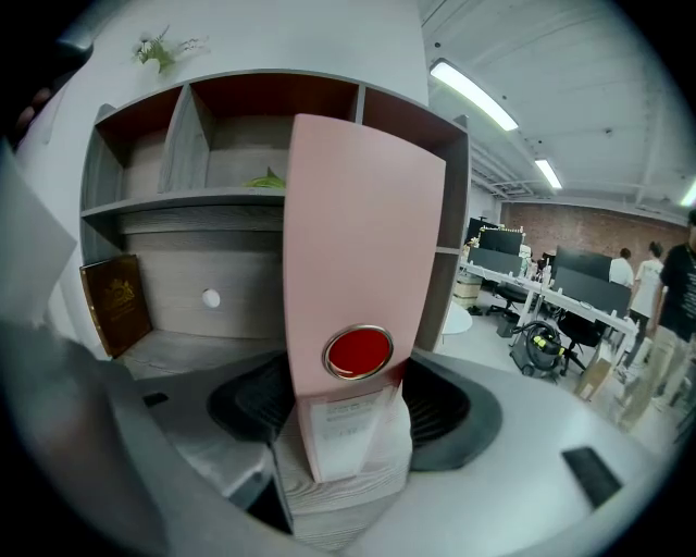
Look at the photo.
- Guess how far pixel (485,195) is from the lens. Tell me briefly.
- The camera sees pixel (485,195) at a depth of 333.5 centimetres.
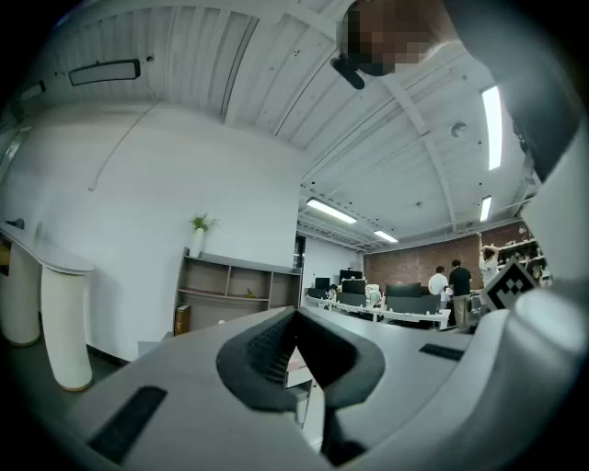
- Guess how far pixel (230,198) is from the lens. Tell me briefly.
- The camera sees pixel (230,198) at a depth of 107.1 centimetres.
